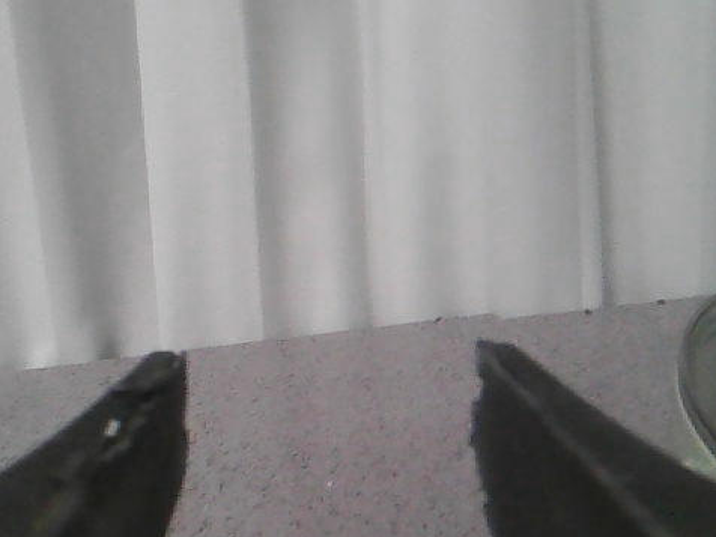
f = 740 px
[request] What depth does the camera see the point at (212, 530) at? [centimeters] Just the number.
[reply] 43.3
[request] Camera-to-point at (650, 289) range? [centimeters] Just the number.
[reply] 67.8
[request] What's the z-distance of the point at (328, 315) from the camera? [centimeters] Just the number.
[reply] 66.2
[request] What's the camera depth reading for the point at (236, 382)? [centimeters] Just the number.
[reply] 59.0
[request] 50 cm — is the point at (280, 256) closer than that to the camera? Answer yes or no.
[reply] no
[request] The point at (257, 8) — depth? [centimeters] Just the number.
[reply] 56.3
